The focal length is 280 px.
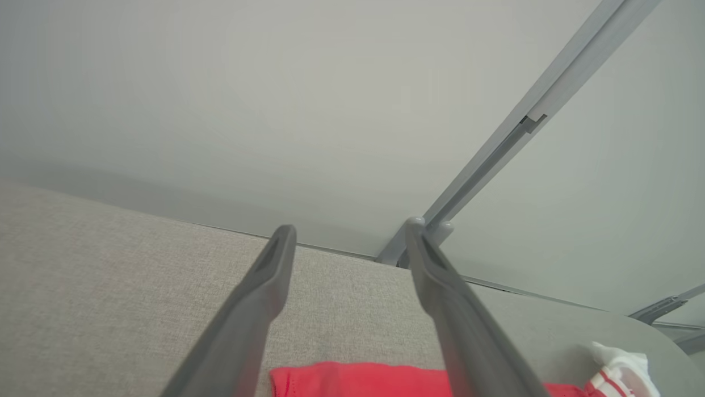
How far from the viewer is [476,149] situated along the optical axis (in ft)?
1.42

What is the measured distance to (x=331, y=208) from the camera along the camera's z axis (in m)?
0.50

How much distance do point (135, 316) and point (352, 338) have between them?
14.4cm

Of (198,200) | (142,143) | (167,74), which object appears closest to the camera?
(167,74)

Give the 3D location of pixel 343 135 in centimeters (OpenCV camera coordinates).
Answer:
(-1.3, -9.0, 39.8)

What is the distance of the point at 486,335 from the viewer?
63mm

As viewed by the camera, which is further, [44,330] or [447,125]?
[447,125]

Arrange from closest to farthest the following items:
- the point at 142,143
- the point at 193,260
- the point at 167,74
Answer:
the point at 193,260 → the point at 167,74 → the point at 142,143

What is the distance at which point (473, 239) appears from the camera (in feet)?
2.01

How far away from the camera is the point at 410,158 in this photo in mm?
437

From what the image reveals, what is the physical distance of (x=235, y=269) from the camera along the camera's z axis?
0.731 feet

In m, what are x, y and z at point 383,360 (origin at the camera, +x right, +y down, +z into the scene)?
(0.023, 0.122, 0.212)

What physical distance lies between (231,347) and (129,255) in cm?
18.8

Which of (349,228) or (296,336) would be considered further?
(349,228)

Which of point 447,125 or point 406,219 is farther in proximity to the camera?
point 406,219

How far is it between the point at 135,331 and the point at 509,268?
751 millimetres

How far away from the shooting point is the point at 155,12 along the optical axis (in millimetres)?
271

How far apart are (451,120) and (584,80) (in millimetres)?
187

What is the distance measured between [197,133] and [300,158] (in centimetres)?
14.2

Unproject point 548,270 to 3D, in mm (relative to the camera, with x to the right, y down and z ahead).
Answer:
(499, 184, 704)

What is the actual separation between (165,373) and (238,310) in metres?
0.14

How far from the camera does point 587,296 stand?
810 mm

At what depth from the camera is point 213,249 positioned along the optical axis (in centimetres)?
22.7
